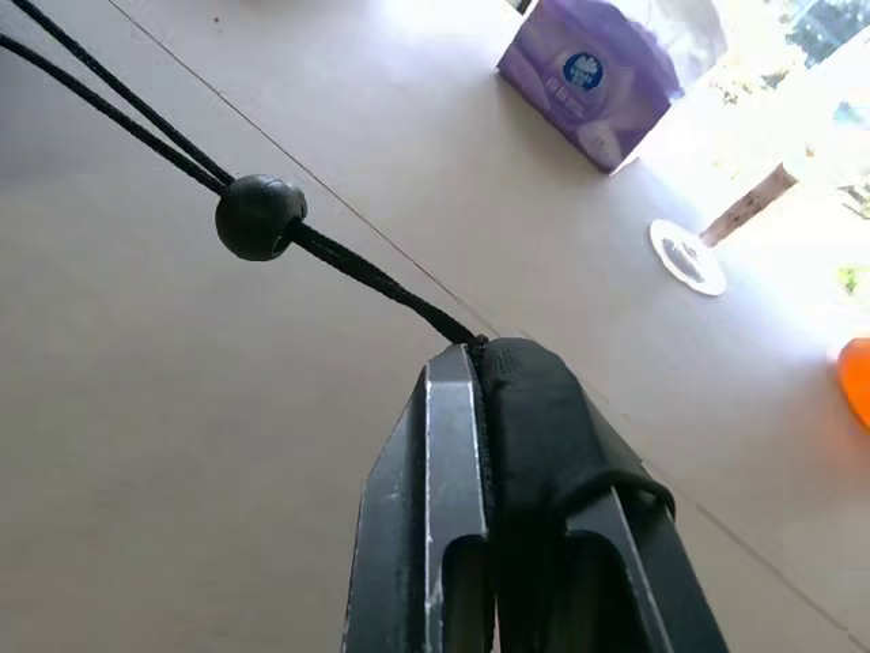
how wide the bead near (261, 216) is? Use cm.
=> About 1.4cm.
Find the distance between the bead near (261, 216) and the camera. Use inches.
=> About 4.0in.
